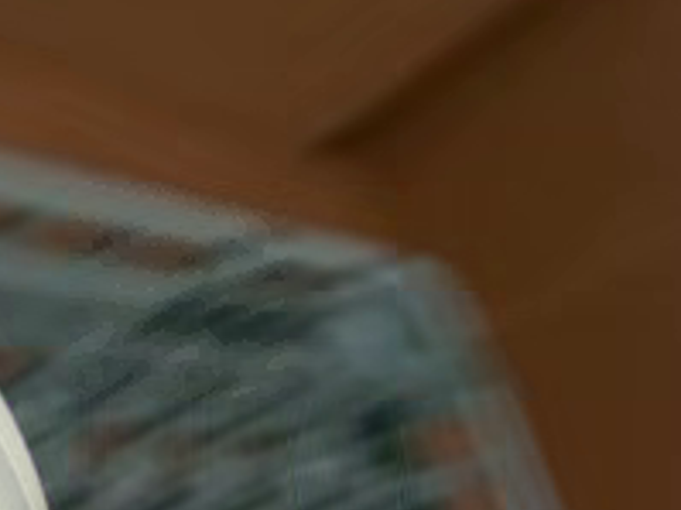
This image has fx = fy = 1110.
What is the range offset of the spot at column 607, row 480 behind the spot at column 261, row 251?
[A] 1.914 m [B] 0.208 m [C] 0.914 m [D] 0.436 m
B
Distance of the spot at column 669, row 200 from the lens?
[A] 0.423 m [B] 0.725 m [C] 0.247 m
B
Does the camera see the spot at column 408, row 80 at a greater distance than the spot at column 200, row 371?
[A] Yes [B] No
A
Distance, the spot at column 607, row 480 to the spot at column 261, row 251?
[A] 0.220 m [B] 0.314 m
B
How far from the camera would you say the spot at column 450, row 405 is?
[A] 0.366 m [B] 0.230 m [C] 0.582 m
C
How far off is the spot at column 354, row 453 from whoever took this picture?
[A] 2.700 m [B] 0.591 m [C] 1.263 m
B
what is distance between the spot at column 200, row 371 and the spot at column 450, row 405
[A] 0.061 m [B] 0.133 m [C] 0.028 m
B
